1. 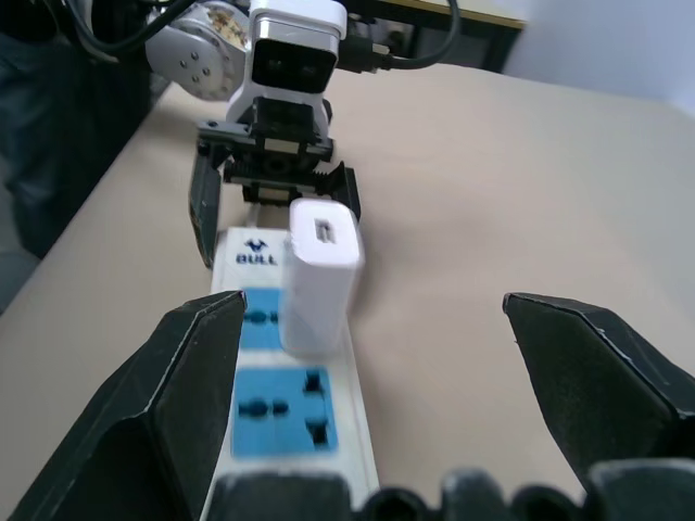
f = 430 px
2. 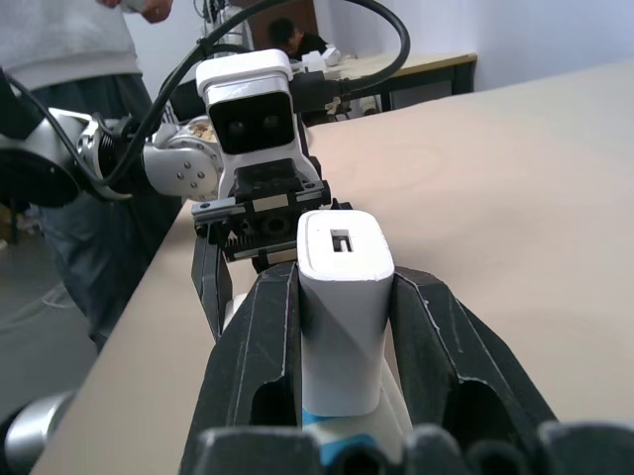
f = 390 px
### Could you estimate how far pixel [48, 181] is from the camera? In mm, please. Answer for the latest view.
304 mm

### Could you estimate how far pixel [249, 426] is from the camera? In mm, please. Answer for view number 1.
143 mm

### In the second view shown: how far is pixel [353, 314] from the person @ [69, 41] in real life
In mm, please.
957 mm

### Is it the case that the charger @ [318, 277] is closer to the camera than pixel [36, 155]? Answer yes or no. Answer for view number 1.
yes

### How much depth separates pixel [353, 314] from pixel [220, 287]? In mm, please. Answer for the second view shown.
83 mm

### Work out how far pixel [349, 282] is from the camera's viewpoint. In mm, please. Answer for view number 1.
148 mm

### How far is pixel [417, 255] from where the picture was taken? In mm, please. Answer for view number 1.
277 mm

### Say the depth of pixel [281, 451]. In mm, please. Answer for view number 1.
140 mm

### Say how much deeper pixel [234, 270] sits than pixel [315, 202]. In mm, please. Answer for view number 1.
25 mm

